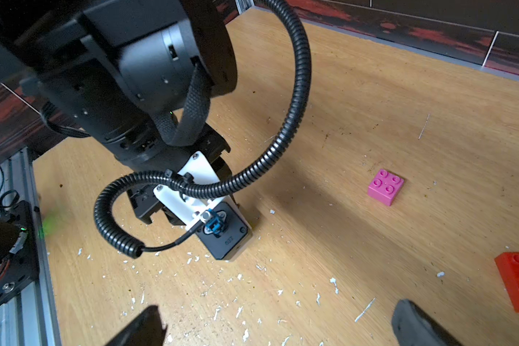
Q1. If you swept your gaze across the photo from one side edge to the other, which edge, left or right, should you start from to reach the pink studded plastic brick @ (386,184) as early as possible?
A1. right

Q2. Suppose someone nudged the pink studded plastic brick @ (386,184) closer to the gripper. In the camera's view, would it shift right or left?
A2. left

